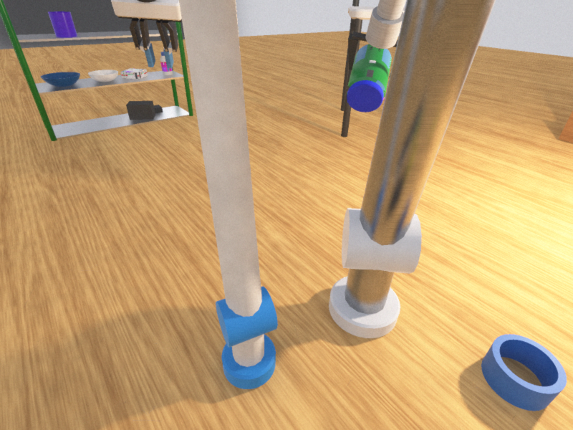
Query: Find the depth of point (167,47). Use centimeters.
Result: Approx. 64.3 cm
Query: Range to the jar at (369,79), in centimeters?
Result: Approx. 70.2 cm
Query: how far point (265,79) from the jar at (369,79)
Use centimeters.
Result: Approx. 173.5 cm
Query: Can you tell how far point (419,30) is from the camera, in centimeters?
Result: Approx. 29.7 cm
